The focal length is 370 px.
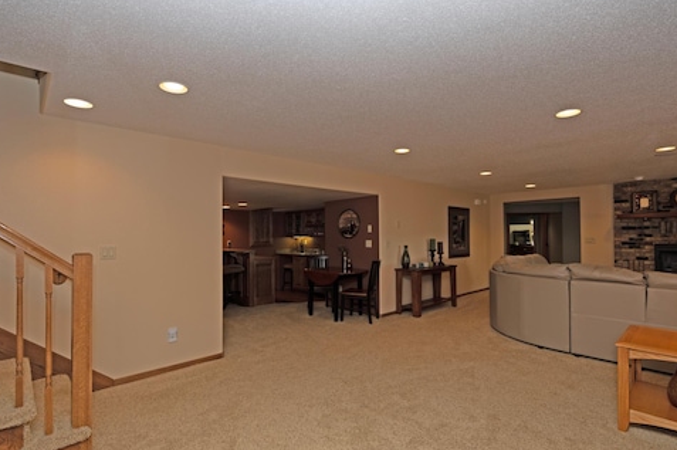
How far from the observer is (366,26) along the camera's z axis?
1.56 metres

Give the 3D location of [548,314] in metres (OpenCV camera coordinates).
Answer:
(2.18, 0.93, 3.81)

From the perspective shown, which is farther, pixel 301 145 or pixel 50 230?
pixel 301 145

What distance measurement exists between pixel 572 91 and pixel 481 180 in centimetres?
370

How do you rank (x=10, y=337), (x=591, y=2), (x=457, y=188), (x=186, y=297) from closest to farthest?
1. (x=591, y=2)
2. (x=10, y=337)
3. (x=186, y=297)
4. (x=457, y=188)

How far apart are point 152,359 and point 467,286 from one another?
5.69m

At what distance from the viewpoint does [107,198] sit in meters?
2.99

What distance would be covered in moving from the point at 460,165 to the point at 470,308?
248 centimetres

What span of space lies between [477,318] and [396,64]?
4238mm

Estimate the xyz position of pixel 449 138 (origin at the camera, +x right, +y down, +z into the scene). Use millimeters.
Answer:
(997, -775, 3341)

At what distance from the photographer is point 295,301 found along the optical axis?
22.2ft

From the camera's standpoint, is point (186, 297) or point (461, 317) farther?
point (461, 317)

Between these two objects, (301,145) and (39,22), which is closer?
(39,22)

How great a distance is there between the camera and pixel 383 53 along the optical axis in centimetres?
179

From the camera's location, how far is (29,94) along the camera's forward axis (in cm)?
269

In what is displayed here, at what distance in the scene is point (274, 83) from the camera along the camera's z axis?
2.13 meters

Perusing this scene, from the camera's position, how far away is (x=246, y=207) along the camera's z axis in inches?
313

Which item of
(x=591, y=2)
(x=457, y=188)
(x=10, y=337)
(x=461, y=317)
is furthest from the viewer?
(x=457, y=188)

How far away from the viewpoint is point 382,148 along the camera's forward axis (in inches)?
145

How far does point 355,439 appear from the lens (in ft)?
7.15

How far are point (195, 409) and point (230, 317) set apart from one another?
9.71 feet

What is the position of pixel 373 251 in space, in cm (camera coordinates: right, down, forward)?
(53, 40, 547)

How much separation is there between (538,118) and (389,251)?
121 inches
